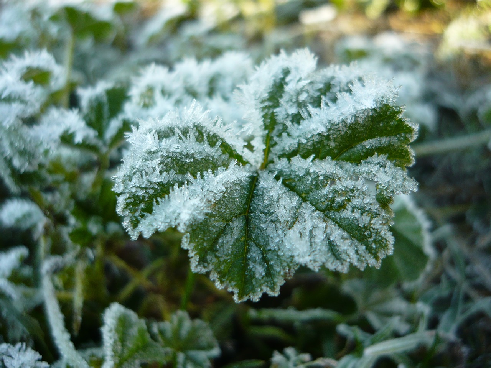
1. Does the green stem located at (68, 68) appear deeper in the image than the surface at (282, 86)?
Yep
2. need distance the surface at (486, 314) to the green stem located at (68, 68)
Straight line: 12.7 cm.
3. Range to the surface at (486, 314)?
Maybe 12.3 cm.
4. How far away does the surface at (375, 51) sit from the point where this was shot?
Roughly 16.7 cm.
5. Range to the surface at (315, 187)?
About 9.1 cm.
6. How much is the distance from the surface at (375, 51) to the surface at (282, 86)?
It comes to 8.5 cm.
